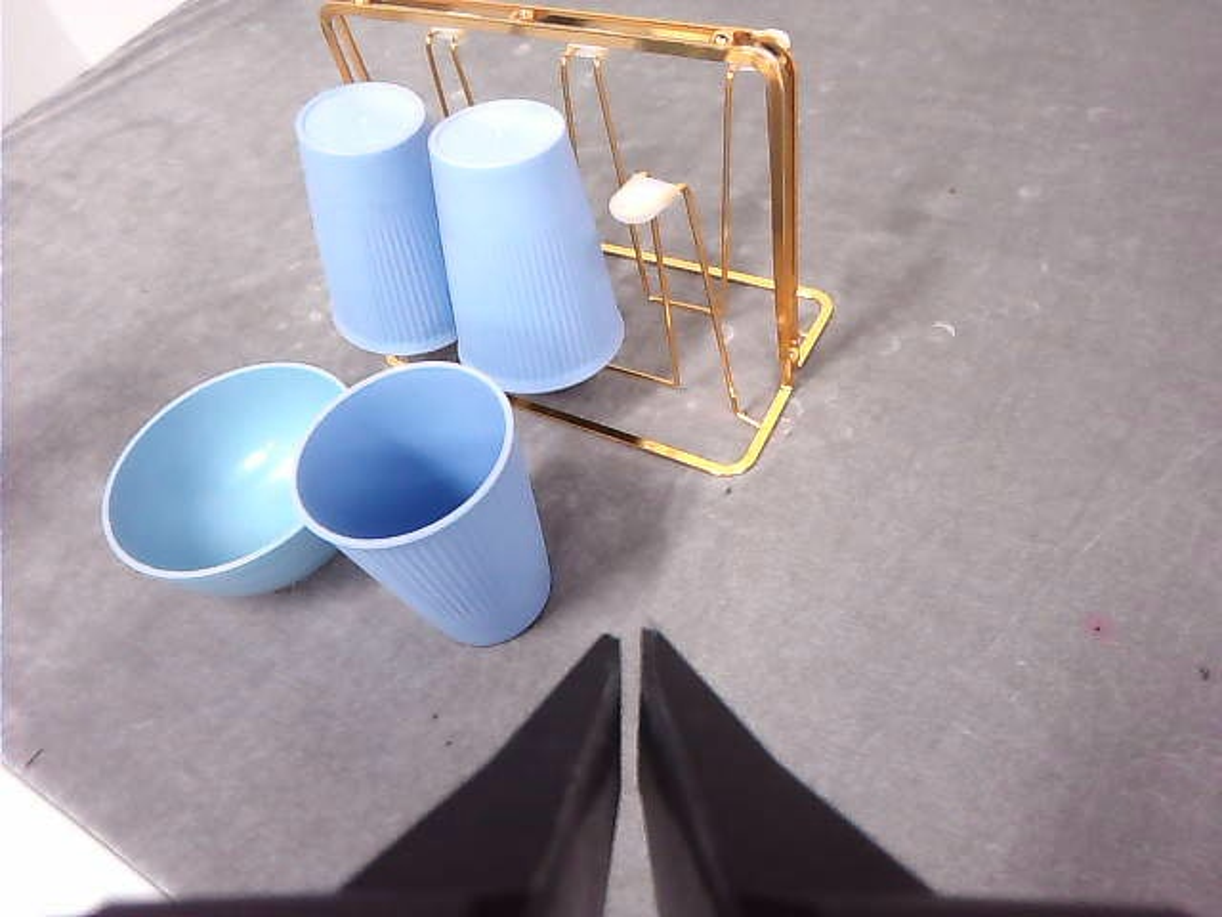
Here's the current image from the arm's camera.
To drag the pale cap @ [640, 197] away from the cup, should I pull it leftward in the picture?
No
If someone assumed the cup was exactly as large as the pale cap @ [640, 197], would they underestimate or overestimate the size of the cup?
Underestimate
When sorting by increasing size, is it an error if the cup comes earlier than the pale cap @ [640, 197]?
Yes
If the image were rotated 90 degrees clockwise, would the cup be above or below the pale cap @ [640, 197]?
Above
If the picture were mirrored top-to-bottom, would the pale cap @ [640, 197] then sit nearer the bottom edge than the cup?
Yes
